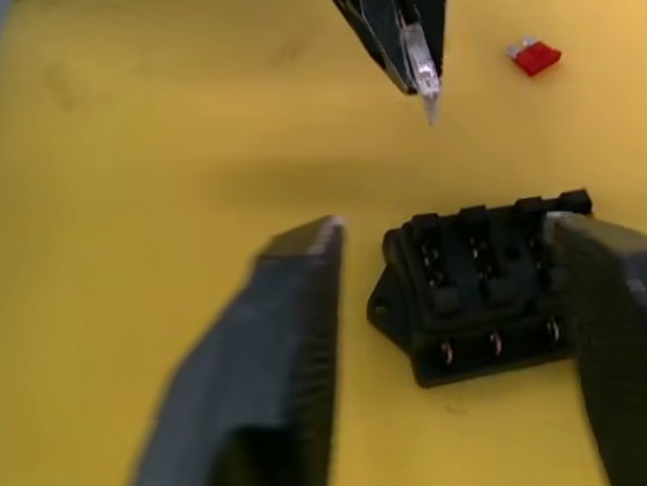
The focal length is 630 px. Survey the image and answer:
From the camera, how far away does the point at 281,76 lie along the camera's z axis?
0.818ft

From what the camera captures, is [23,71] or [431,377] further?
[23,71]

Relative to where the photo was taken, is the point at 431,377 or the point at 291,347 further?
the point at 431,377

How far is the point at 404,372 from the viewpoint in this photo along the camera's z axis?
189mm

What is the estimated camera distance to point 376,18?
15.7 cm

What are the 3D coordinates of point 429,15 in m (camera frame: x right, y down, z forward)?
(0.028, -0.059, 0.159)

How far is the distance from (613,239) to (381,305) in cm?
12.4

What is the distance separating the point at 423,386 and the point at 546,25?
6.88 inches

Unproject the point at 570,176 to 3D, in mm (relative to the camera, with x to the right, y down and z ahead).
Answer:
(90, -24, 223)

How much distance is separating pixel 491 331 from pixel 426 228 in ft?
0.119

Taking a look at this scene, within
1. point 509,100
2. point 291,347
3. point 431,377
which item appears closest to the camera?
point 291,347

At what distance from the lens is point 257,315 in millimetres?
72

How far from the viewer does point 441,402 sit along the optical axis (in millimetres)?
184

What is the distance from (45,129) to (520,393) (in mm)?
188

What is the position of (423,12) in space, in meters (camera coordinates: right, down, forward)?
(0.026, -0.060, 0.158)

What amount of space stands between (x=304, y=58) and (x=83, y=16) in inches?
3.83

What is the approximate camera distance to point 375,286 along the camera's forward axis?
199 millimetres

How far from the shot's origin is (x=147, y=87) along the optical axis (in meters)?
0.248

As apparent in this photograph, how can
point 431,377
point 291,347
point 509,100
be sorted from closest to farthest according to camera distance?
point 291,347 → point 431,377 → point 509,100

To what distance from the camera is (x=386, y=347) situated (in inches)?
7.61

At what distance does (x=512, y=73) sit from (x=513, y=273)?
0.360 feet

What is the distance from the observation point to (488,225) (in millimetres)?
184

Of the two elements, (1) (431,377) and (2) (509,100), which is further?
(2) (509,100)
